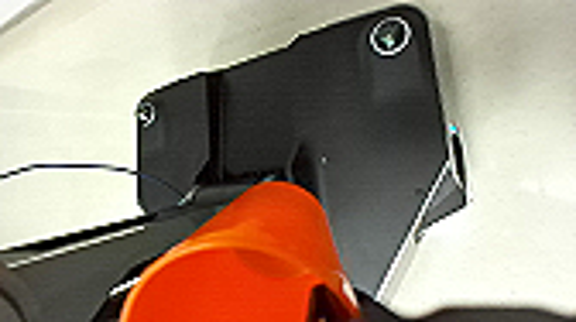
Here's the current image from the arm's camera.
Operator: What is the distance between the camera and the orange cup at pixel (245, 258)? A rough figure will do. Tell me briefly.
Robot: Roughly 15 centimeters.
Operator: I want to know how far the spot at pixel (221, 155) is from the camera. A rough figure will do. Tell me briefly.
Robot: Approximately 64 centimeters.
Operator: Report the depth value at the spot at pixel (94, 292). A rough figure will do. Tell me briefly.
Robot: About 22 centimeters.
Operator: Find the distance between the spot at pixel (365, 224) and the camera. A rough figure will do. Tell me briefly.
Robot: About 45 centimeters from the camera.
